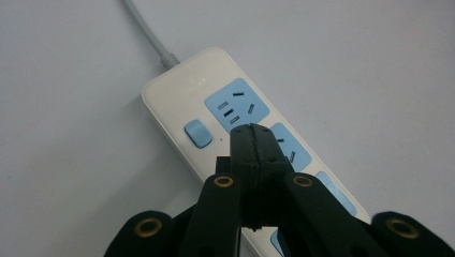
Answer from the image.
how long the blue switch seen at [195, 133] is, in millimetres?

Best guess, 18 millimetres.

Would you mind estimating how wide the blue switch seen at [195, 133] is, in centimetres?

Maybe 1.2 centimetres.

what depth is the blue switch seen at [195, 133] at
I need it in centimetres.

15.0 centimetres from the camera.

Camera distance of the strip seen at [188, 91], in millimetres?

The depth is 159 millimetres.

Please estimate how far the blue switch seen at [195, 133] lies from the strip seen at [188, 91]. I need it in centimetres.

It comes to 3.1 centimetres.

